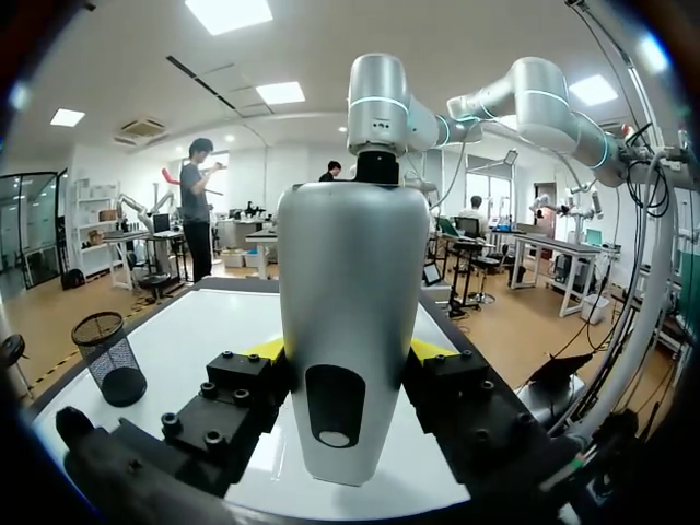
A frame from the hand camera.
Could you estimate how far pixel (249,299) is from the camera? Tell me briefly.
Pixel (249,299) sits about 0.51 m away.

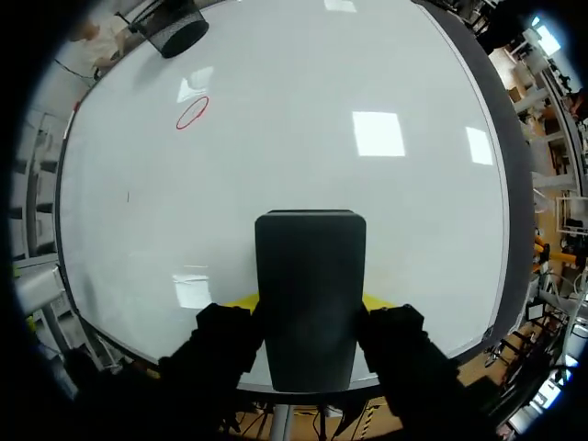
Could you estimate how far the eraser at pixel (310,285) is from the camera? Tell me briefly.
The eraser at pixel (310,285) sits about 0.08 m away.

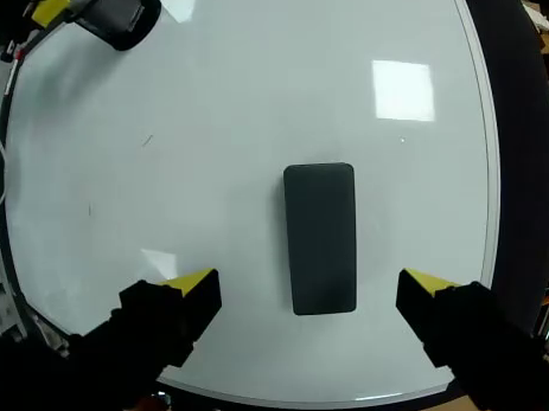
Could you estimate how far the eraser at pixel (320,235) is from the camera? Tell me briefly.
The eraser at pixel (320,235) sits about 0.17 m away.

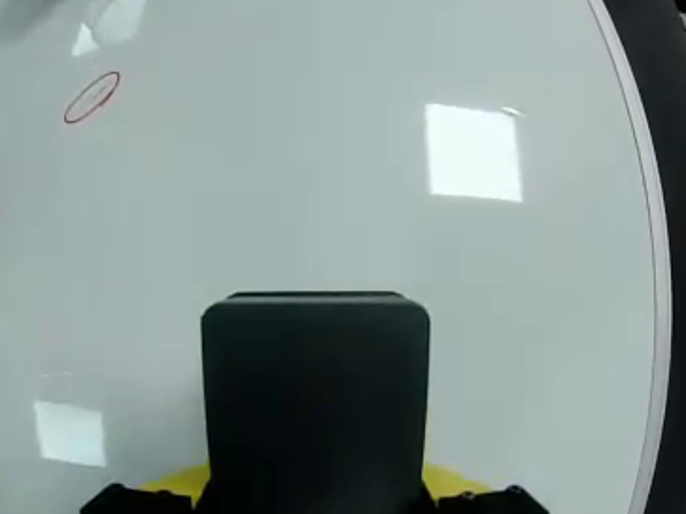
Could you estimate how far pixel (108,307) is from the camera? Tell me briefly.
Pixel (108,307) sits about 0.18 m away.

